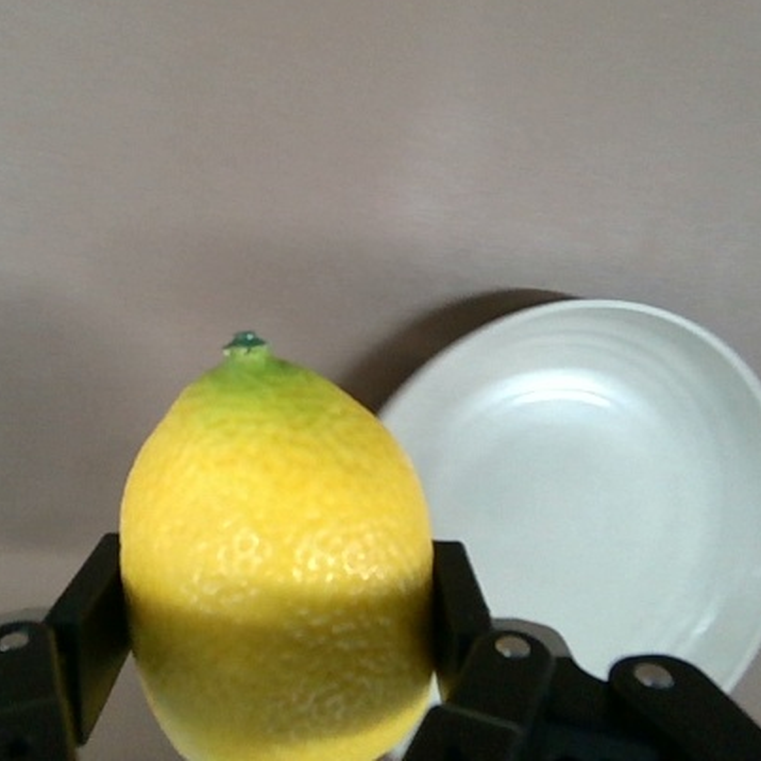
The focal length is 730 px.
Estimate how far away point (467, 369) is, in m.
0.260
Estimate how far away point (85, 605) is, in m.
0.127
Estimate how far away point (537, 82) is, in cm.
27.3
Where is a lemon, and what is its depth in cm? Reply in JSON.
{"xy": [278, 535], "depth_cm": 12.3}
